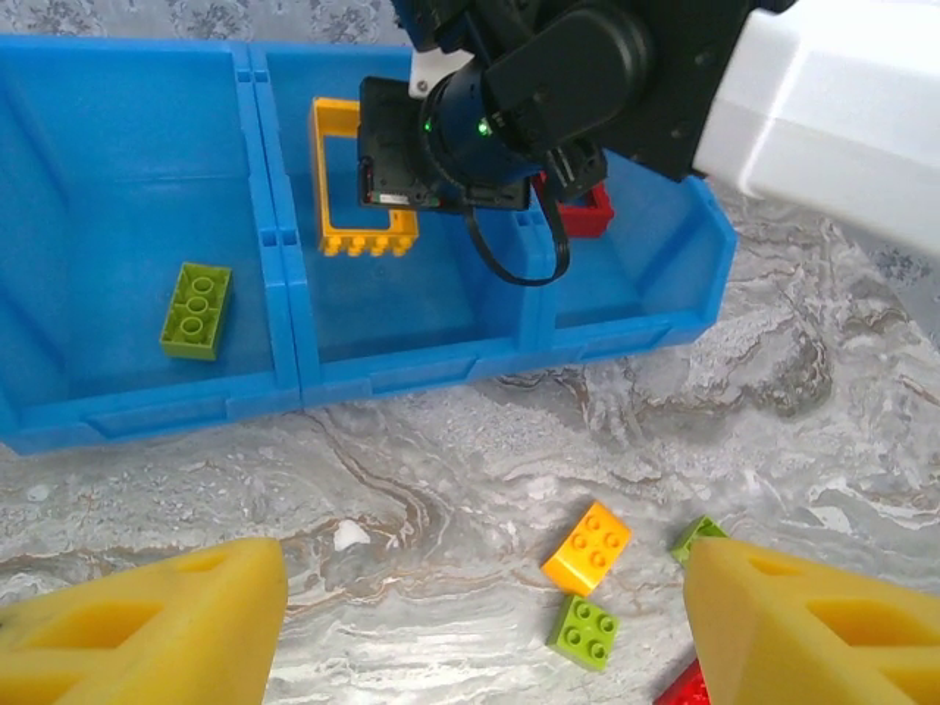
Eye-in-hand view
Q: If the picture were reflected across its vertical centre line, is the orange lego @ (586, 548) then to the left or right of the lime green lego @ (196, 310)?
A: Left.
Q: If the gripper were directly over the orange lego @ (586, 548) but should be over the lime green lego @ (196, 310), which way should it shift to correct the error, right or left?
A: Left.
